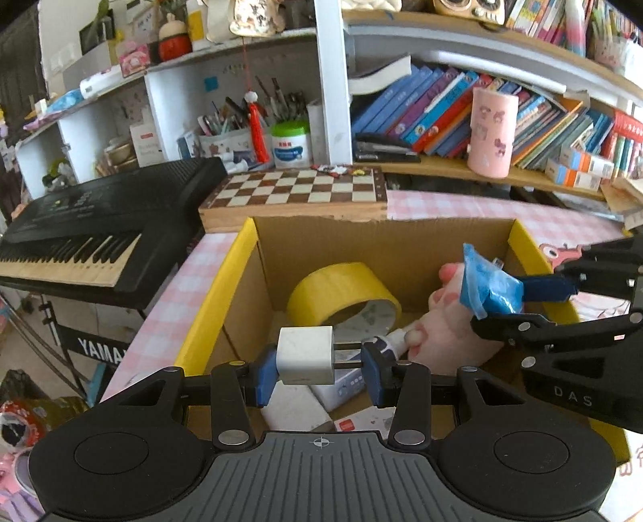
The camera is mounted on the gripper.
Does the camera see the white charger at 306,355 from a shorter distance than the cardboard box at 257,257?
Yes
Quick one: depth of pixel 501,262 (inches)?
About 9.2 inches
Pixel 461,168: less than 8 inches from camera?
No
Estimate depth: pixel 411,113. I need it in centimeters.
About 49.8 centimeters
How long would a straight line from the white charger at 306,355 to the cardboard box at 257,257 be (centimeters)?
About 14.3 centimeters
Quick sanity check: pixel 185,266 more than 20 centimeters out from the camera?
Yes
